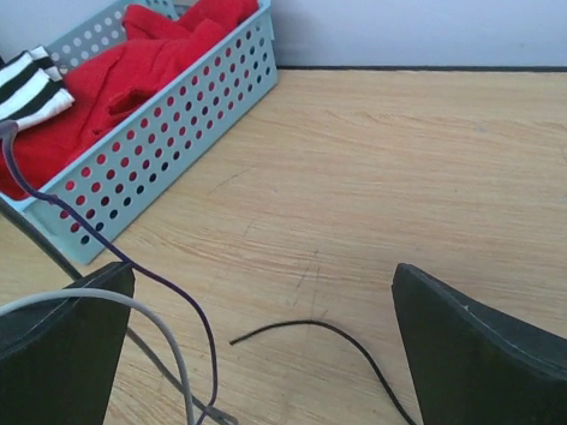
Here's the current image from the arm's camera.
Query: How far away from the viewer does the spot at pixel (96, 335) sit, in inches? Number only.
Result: 4.6
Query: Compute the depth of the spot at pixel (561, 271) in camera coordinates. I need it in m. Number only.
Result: 0.280
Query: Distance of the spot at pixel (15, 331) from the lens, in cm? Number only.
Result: 8.5
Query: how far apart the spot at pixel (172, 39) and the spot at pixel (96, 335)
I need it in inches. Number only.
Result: 17.4
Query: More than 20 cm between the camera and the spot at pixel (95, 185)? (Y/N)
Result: Y
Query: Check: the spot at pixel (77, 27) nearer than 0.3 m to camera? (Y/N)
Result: N
